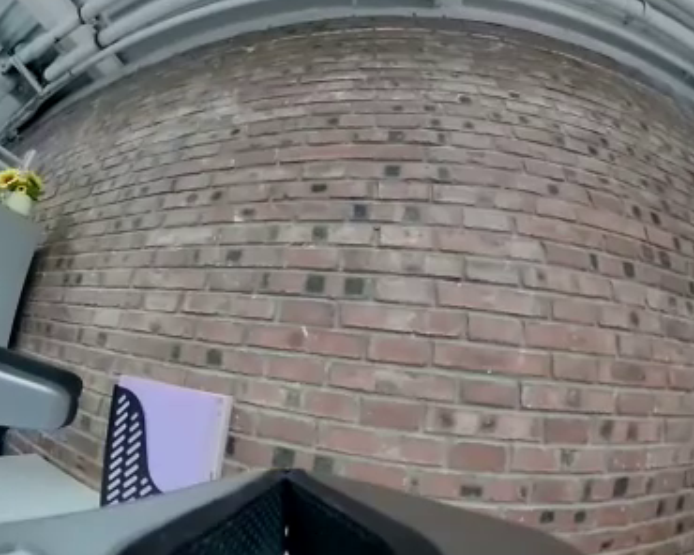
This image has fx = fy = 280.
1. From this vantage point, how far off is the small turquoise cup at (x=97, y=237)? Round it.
Small turquoise cup not found
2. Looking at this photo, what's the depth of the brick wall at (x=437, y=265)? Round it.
23 inches
